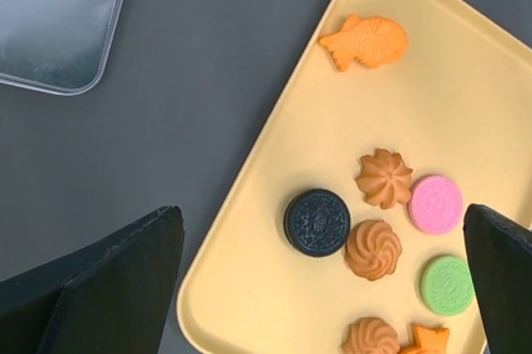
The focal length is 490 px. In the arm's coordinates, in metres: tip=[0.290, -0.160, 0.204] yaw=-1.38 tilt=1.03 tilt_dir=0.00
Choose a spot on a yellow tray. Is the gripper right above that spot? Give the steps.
Yellow tray: pixel (475, 110)
Spot straight below the gripper: (242, 217)
Error right in the image ≈ 0.180 m
Error up in the image ≈ 0.083 m
Image right, in the arm's axes = (cos(yaw), sin(yaw)) = (cos(-1.38), sin(-1.38)) = (0.190, -0.982)
Image up, in the arm's axes = (-sin(yaw), cos(yaw)) = (0.982, 0.190)
Move = error right * image right + error up * image up = 0.180 * (0.190, -0.982) + 0.083 * (0.982, 0.190) = (0.116, -0.161) m
Goal = tip + move = (0.290, -0.160) + (0.116, -0.161) = (0.406, -0.321) m
Distance to move = sqrt(0.116^2 + (-0.161)^2) = 0.198 m
Lined up (within 0.02 m)? 0.198 >= 0.02, so no
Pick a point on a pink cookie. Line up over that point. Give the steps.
Pink cookie: pixel (435, 203)
Spot straight below the gripper: (242, 217)
Error right in the image ≈ 0.140 m
Error up in the image ≈ 0.010 m
Image right, in the arm's axes = (cos(yaw), sin(yaw)) = (cos(-1.38), sin(-1.38)) = (0.190, -0.982)
Image up, in the arm's axes = (-sin(yaw), cos(yaw)) = (0.982, 0.190)
Move = error right * image right + error up * image up = 0.140 * (0.190, -0.982) + 0.010 * (0.982, 0.190) = (0.036, -0.136) m
Goal = tip + move = (0.290, -0.160) + (0.036, -0.136) = (0.326, -0.296) m
Distance to move = sqrt(0.036^2 + (-0.136)^2) = 0.141 m
Lined up before moving (within 0.02 m)? 0.141 >= 0.02, so no
